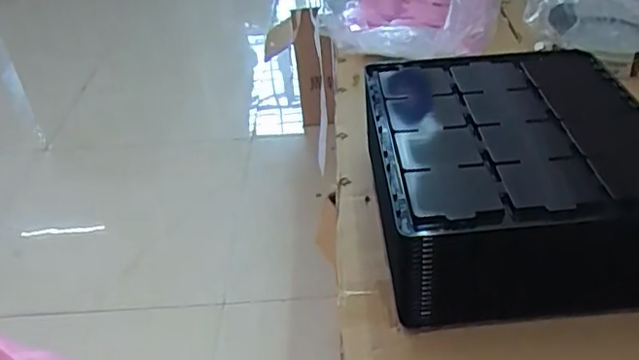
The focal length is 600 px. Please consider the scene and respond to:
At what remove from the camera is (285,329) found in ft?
5.736

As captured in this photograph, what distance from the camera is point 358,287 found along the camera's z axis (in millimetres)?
754

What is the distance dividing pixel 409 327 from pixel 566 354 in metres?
0.178

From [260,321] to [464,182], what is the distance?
1.196m

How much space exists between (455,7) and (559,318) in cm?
76.8

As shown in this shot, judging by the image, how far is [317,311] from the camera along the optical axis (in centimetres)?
170.3

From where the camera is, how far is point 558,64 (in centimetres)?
87.4

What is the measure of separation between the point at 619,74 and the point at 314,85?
1.506 metres

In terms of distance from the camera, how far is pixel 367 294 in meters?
0.730

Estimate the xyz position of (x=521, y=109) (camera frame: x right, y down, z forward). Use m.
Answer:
(0.264, -0.092, 0.764)

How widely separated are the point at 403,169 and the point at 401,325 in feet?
0.577

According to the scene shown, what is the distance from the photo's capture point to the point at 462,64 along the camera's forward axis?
88.8cm

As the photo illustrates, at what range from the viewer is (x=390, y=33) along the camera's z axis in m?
1.181

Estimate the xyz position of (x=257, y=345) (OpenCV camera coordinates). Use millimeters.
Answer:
(-177, 477, 1777)

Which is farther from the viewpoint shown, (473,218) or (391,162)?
(391,162)

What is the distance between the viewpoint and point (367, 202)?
2.845ft

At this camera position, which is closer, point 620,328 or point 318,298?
point 620,328

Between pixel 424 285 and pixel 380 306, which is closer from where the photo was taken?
pixel 424 285

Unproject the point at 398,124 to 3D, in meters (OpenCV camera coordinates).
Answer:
(0.101, -0.072, 0.764)

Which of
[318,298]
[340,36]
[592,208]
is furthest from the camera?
[318,298]

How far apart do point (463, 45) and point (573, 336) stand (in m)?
0.723

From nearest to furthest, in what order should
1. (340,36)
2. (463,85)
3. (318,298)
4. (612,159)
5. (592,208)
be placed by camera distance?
(592,208)
(612,159)
(463,85)
(340,36)
(318,298)

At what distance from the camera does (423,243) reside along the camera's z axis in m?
0.596
